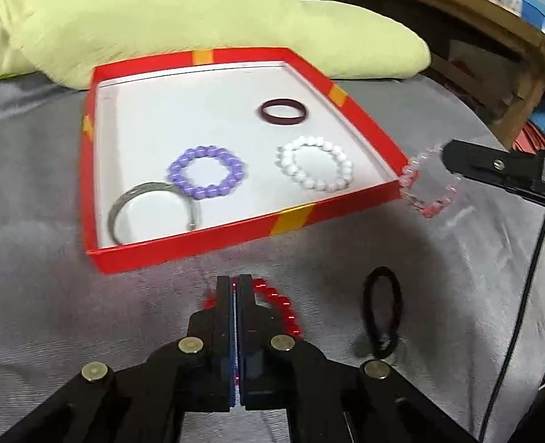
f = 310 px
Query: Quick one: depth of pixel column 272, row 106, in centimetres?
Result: approx. 31 cm
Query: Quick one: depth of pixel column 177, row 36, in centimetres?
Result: approx. 31 cm
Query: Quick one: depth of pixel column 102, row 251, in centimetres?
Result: approx. 16 cm
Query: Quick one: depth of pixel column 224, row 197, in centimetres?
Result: approx. 23 cm
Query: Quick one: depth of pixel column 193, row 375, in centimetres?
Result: approx. 7 cm
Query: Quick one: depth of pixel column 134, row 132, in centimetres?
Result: approx. 26 cm
